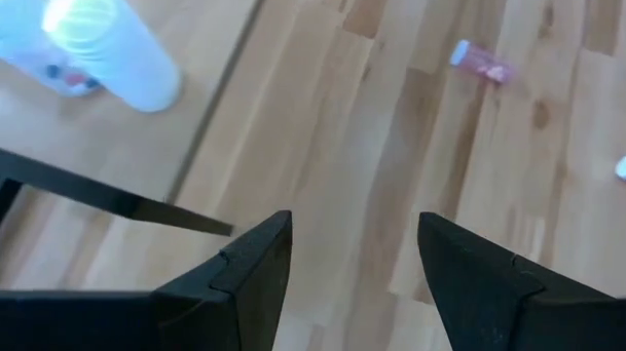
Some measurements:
Suppose each object is pasted where the other one was. Is the white bottle at pixel column 95, row 27 now to the left or right of the pink bottle at pixel column 471, row 59?
=> right
Suppose the pink bottle at pixel column 471, row 59 leans over sideways onto the white bottle at pixel column 95, row 27. Which side of the pink bottle at pixel column 471, row 59 should be propped, left or right, camera's view?
=> left
